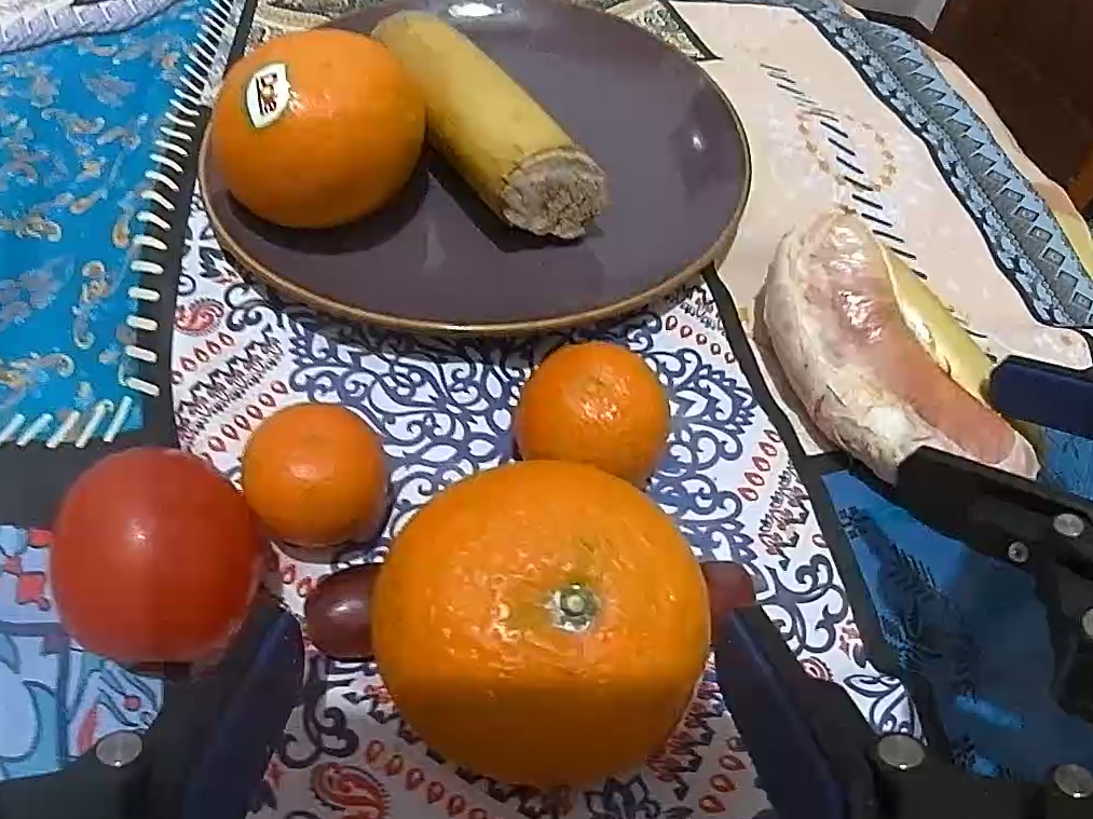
What's the actual width across the orange at [537, 600] (centimetres)? About 5.8 centimeters
depth of the red tomato at [160, 546]
(Unit: centimetres) About 11.4 centimeters
Farther one, the brown plate or the orange at [537, 600]? The brown plate
